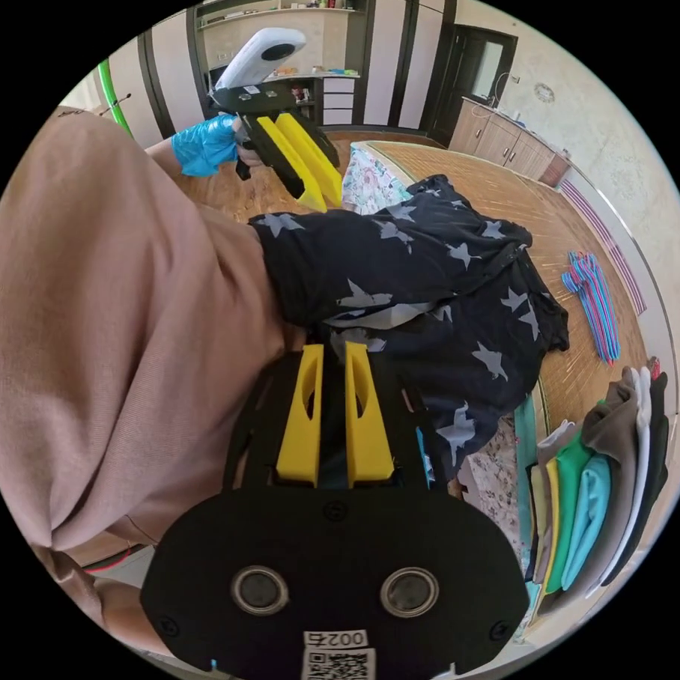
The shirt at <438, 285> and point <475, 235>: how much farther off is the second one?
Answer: by 11.1 centimetres
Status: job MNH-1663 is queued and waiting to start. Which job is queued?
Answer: MNH-1663
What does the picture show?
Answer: A fisheye view shows a person using two grippers with yellow jaws to handle a black garment with grey stars on a table.
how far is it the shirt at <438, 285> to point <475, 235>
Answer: Estimated: 32.6 centimetres.
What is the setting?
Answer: It is an indoor room with a table, wood flooring and tall cabinets.
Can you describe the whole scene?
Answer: A person in brownish-pink clothing holds grippers with yellow jaws over a black, star-patterned garment on a table. A stack of folded clothes in several colors and a bundle of blue and red hangers are also on the table. Tall cabinets, shelves and a dark-framed door stand in the background.
